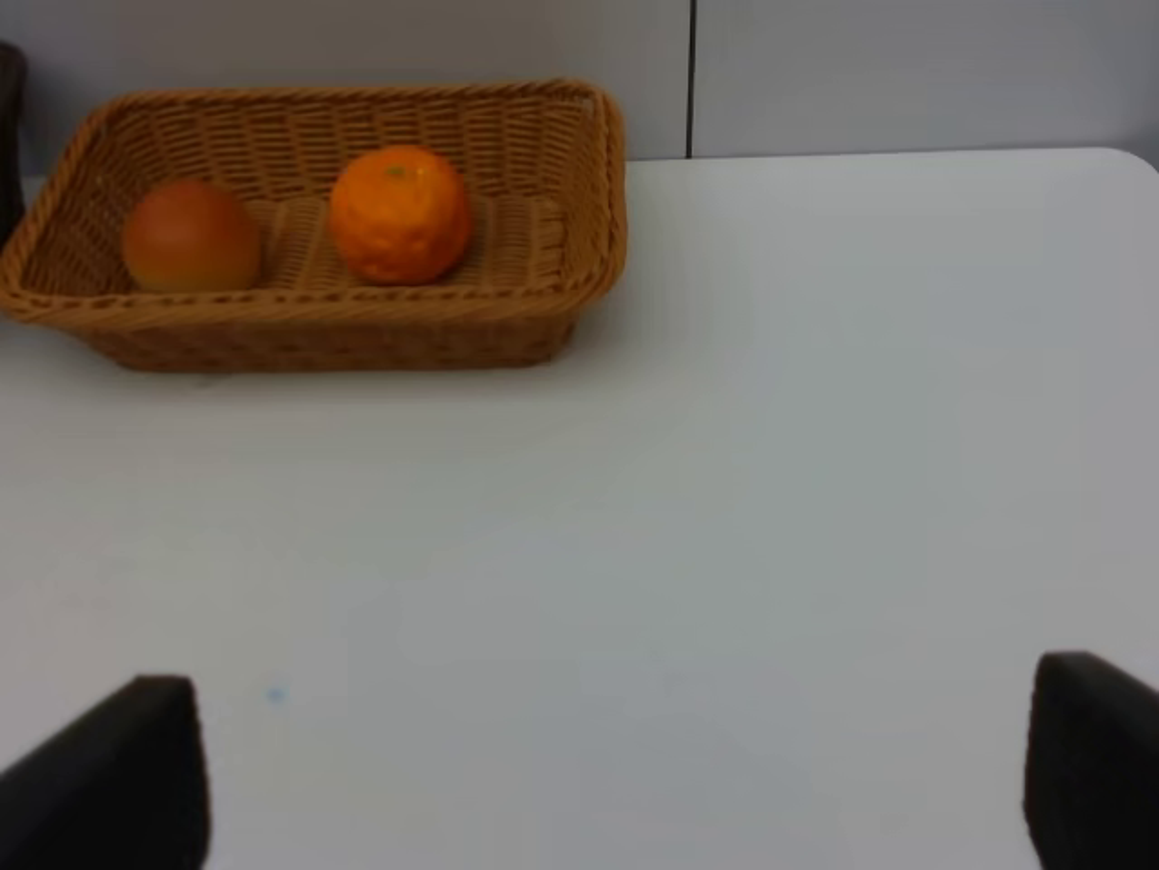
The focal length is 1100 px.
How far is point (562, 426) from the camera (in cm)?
52.3
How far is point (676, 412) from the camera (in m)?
0.53
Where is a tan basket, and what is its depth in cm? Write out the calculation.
Position in the image: (542, 319)
Edges: (15, 237), (625, 221)
Apparent size = sqrt((625 - 15)^2 + (237 - 221)^2) = 610 px
Actual size: about 28.9 cm
Distance from the camera = focal length * actual size / apparent size = 1100 * 28.9 / 610 = 52.1 cm
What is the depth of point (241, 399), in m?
0.54
